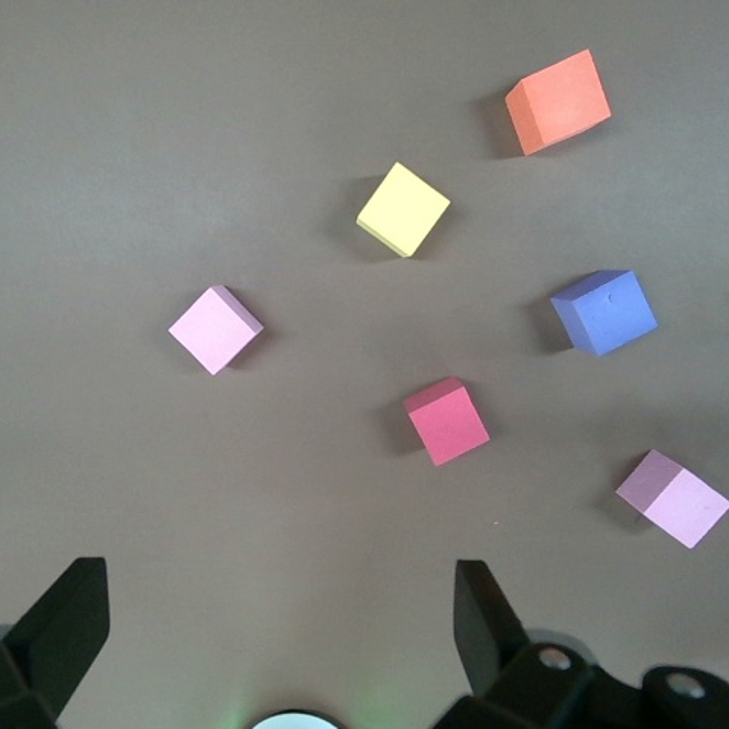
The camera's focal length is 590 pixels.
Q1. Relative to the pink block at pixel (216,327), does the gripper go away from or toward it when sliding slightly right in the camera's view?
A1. away from

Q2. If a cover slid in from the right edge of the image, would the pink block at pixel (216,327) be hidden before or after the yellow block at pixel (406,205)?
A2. after

